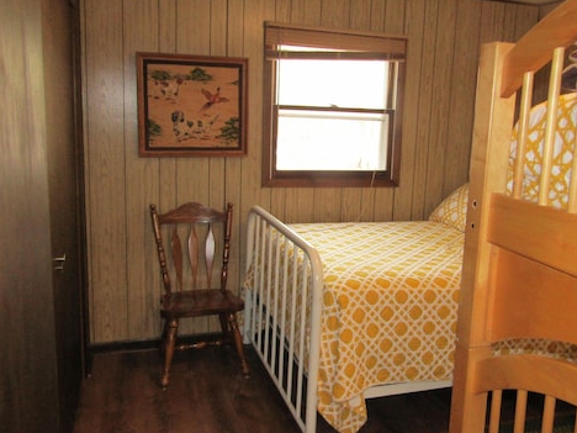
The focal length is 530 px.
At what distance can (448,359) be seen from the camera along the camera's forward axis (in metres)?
2.44

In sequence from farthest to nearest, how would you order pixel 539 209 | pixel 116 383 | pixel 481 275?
pixel 116 383, pixel 481 275, pixel 539 209

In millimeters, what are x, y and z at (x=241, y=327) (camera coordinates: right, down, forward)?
(-300, 713, 3495)

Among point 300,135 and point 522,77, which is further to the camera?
point 300,135

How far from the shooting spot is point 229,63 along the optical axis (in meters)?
3.27

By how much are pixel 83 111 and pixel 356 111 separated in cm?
170

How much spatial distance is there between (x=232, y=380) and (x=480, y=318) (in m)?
2.09

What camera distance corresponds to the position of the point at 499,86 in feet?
3.69

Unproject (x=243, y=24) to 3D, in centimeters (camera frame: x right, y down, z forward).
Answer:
(-27, -118, 328)

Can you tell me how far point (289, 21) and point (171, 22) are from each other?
714mm

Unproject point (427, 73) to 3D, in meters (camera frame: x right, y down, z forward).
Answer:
(0.98, -1.01, 3.68)

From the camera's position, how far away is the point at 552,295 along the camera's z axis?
999mm

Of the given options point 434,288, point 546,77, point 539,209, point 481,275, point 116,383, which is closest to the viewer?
point 539,209

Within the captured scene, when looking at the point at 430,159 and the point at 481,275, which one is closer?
the point at 481,275

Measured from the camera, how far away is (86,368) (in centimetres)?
308

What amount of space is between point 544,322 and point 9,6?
1.12 metres

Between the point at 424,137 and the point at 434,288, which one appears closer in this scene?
the point at 434,288

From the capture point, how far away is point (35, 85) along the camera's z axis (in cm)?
120

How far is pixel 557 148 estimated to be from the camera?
114cm

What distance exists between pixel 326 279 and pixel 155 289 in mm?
1456

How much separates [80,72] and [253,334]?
1.83 meters

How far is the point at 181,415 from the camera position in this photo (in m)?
2.70

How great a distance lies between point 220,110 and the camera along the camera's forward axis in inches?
130
